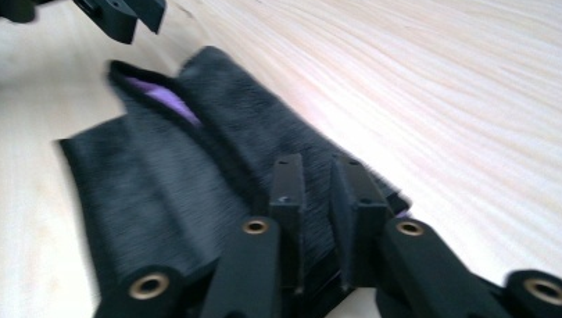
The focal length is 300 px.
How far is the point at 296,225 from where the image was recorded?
0.249ft

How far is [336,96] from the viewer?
0.787 ft

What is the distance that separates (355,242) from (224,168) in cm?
12.2

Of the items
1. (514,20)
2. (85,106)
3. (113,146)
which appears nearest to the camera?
(113,146)

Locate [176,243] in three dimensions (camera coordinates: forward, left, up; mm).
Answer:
(167, 57, -47)

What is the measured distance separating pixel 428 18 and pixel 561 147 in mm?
180

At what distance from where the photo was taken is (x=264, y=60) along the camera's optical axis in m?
0.281

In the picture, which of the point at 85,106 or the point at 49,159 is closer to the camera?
the point at 49,159

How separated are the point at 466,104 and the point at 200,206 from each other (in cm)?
20.3

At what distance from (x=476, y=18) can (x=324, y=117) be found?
0.209 m

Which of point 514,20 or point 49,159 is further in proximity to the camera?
point 514,20

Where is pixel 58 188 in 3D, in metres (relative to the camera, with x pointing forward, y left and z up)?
(0.208, 0.152, -0.020)

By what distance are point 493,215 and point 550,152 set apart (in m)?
0.069

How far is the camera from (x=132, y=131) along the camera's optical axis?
22.6cm

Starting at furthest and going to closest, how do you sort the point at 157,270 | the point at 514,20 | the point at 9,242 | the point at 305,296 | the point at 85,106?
1. the point at 514,20
2. the point at 85,106
3. the point at 9,242
4. the point at 305,296
5. the point at 157,270

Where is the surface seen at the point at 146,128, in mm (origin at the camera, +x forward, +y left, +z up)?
(221, 98, 22)

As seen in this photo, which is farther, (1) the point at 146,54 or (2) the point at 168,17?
(2) the point at 168,17

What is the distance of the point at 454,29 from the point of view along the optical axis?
28.6 cm

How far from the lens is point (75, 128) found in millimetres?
245

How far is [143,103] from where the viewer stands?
9.05 inches

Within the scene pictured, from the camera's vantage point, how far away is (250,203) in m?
0.167

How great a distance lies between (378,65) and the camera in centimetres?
26.1

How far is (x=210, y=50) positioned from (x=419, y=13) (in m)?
0.222
